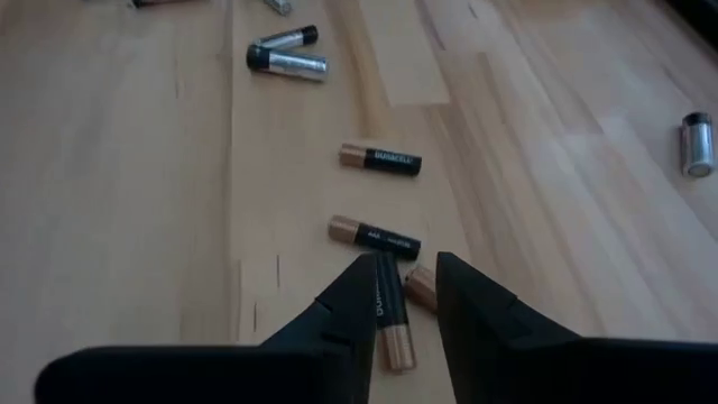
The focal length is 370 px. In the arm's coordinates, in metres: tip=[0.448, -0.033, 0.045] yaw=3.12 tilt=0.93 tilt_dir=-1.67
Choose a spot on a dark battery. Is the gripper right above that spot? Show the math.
Dark battery: pixel (393, 319)
Spot straight below the gripper: (372, 315)
Error right in the picture ≈ 0.007 m
Error up in the picture ≈ -0.005 m
Picture right, in the arm's axes = (cos(yaw), sin(yaw)) = (cos(3.12), sin(3.12)) = (-1.000, 0.022)
Picture up, in the arm's axes = (-sin(yaw), cos(yaw)) = (-0.022, -1.000)
Move = error right · picture right + error up · picture up = 0.007 · (-1.000, 0.022) + (-0.005) · (-0.022, -1.000) = (-0.007, 0.005) m
Target = tip + move = (0.448, -0.033) + (-0.007, 0.005) = (0.441, -0.028) m
Length of the move = √((-0.007)² + 0.005²) = 0.009 m
Lined up (within 0.02 m)? 0.009 < 0.02, so yes
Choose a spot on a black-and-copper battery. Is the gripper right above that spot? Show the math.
Black-and-copper battery: pixel (350, 231)
Spot straight below the gripper: (372, 315)
Error right in the picture ≈ -0.010 m
Error up in the picture ≈ 0.035 m
Picture right, in the arm's axes = (cos(yaw), sin(yaw)) = (cos(3.12), sin(3.12)) = (-1.000, 0.022)
Picture up, in the arm's axes = (-sin(yaw), cos(yaw)) = (-0.022, -1.000)
Move = error right · picture right + error up · picture up = -0.010 · (-1.000, 0.022) + 0.035 · (-0.022, -1.000) = (0.009, -0.035) m
Target = tip + move = (0.448, -0.033) + (0.009, -0.035) = (0.457, -0.068) m
Length of the move = √(0.009² + (-0.035)²) = 0.036 m
Lined up (within 0.02 m)? 0.036 ≥ 0.02, so no
